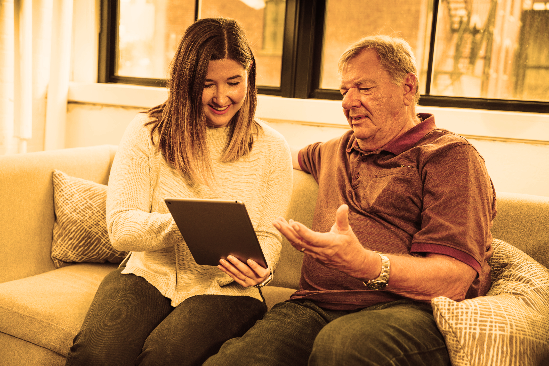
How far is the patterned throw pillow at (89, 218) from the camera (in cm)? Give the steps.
Edge pixels: (57, 170), (57, 268)
Physical size ≈ 38.1 cm
Size in the image = 268 - 170 = 98 px
Focal length ≈ 450 px
Depth = focal length * physical size / size in the image = 450 * 38.1 / 98 = 174.9 cm
